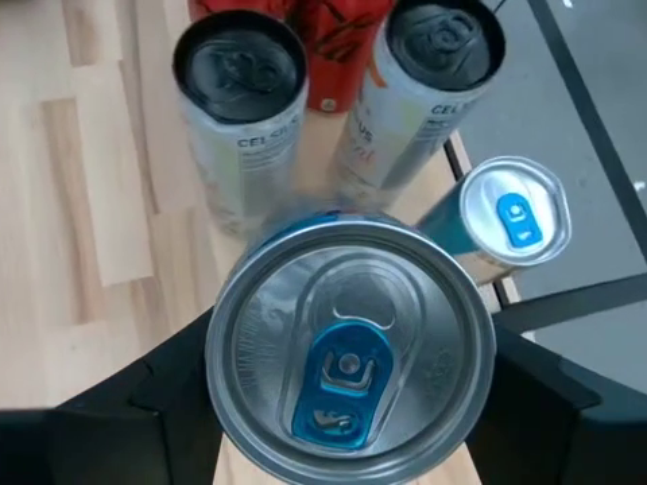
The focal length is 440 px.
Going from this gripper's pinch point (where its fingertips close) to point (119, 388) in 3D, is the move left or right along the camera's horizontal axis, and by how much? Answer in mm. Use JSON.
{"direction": "left", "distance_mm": 34}

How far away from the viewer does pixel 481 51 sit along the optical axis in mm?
192

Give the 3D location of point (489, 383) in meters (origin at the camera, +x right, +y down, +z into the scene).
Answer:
(0.030, 0.025, 0.079)

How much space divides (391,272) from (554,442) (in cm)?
3.4

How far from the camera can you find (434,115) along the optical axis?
19.8 centimetres

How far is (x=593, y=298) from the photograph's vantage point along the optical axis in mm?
189

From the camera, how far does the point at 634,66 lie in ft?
5.210

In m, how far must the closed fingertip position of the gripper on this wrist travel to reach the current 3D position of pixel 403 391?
0.033

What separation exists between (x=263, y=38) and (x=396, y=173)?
0.111 meters

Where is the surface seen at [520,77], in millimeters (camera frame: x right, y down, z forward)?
(670, -562, 1516)

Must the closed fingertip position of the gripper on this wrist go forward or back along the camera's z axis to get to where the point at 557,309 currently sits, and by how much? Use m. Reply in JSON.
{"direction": "forward", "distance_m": 0.076}

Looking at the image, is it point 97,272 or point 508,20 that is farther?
point 508,20

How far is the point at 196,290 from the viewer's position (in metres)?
0.344

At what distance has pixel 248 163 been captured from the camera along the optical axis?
0.194 m

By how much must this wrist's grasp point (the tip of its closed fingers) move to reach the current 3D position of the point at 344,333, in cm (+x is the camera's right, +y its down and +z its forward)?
(-0.1, -0.3, -3.5)

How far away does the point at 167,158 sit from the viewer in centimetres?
37.0

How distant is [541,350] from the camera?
0.079 metres

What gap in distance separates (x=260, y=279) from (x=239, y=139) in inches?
4.45

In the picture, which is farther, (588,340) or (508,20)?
(508,20)

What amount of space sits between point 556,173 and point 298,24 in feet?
4.578

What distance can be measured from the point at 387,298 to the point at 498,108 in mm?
1569

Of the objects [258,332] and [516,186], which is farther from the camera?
[516,186]

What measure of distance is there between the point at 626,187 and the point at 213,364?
1708 millimetres

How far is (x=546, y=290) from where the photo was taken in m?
1.316

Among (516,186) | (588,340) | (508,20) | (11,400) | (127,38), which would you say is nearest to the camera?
(516,186)

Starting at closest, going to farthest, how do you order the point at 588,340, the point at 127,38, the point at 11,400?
1. the point at 11,400
2. the point at 127,38
3. the point at 588,340

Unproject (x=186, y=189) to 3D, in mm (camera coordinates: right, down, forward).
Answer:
(-117, -45, 365)
